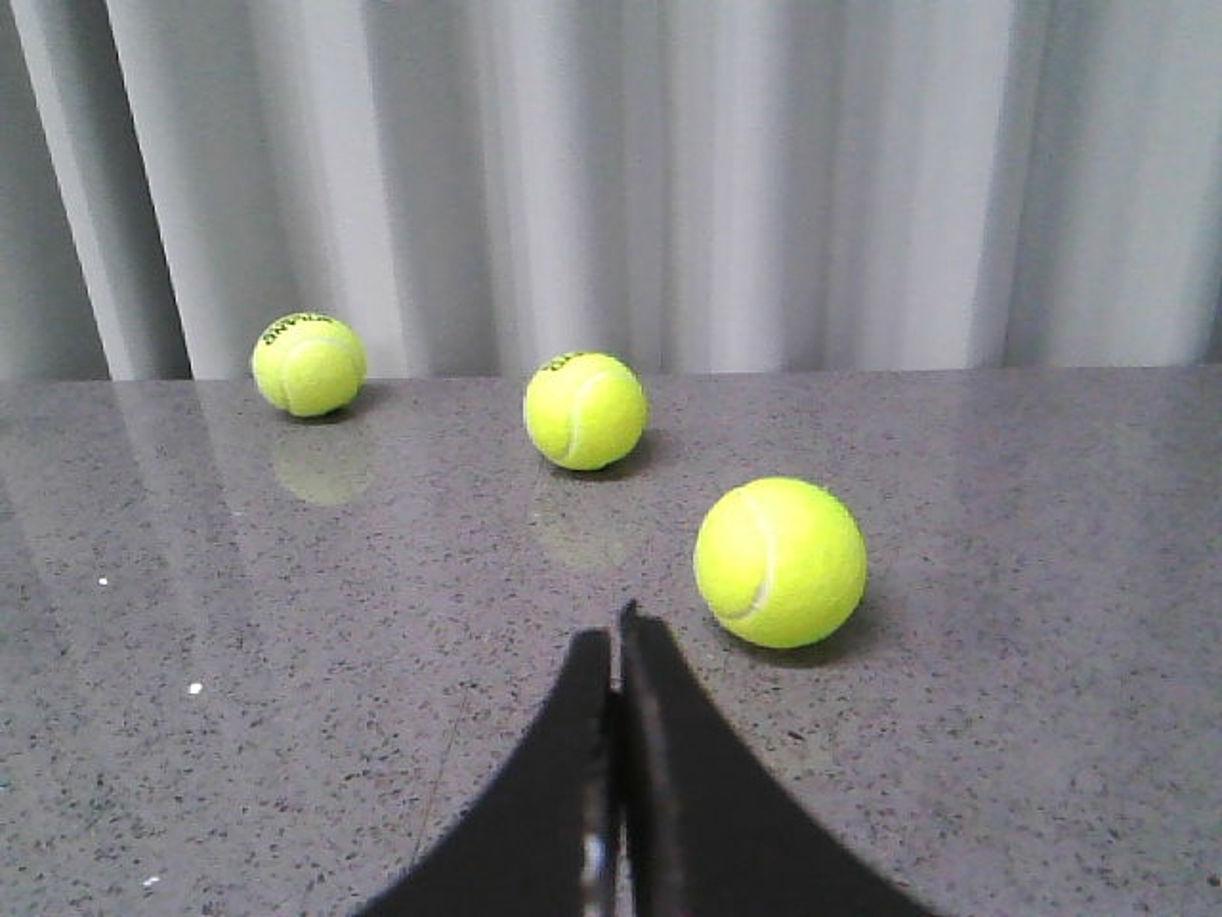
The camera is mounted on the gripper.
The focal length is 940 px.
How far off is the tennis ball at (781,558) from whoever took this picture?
35.1 centimetres
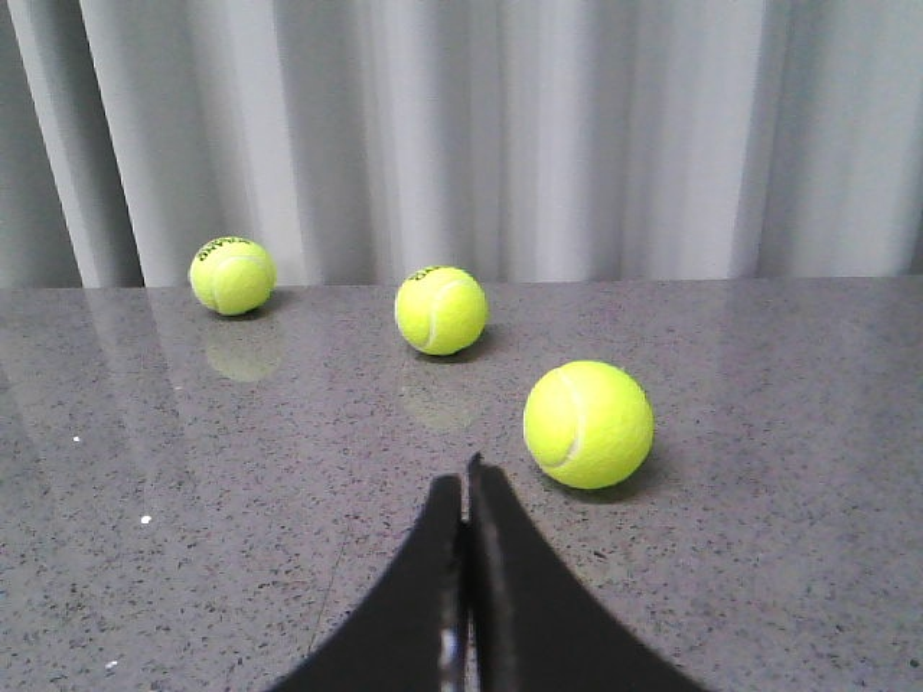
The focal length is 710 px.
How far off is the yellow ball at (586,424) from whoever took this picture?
35.1 centimetres
